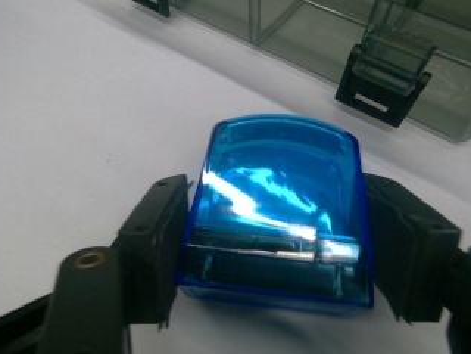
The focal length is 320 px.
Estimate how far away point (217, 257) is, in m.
0.07
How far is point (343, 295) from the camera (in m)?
0.07
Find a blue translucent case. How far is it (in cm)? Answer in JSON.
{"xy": [275, 252], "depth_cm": 7.4}
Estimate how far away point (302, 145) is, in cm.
8.9
